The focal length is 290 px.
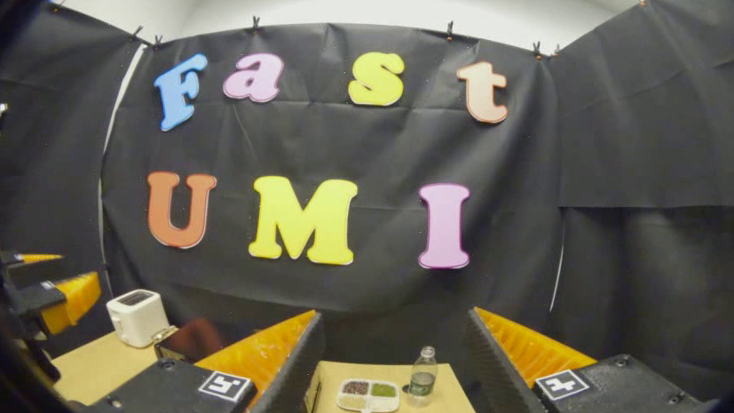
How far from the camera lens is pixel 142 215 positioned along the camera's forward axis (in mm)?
900

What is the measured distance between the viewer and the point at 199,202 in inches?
35.87

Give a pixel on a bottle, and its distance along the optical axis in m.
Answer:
(422, 377), 0.549 m

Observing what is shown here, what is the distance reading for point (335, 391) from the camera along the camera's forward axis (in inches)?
24.50

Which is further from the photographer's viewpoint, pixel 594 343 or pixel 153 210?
pixel 153 210

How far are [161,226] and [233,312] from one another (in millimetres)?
475

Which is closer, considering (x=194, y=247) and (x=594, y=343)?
(x=594, y=343)

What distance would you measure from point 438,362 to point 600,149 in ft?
3.340

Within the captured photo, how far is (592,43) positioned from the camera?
616mm

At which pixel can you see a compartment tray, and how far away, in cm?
[368,396], 59.0 cm

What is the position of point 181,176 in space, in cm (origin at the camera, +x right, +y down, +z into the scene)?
(-70.8, -12.6, 91.1)

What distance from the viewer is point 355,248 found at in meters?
0.919

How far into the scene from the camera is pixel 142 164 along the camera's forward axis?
2.961ft

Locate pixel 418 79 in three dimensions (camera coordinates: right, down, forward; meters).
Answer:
(0.184, -0.533, 0.946)

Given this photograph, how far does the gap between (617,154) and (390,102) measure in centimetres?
79.3

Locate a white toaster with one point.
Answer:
(137,317)

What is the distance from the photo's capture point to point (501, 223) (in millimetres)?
911

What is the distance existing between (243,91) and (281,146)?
0.308 metres

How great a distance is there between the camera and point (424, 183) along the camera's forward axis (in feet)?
3.057
